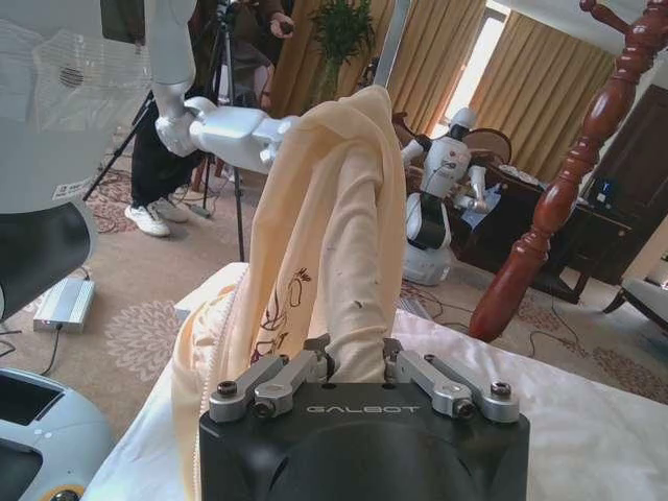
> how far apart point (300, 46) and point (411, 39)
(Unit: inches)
It's about 48.4 in.
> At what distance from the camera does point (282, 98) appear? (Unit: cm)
About 475.0 cm.
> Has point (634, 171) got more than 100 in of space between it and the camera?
yes
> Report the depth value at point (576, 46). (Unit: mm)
I'd estimate 4397 mm.
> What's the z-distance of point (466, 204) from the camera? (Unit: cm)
The depth is 282.2 cm.
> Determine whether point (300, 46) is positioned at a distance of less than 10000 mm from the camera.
yes
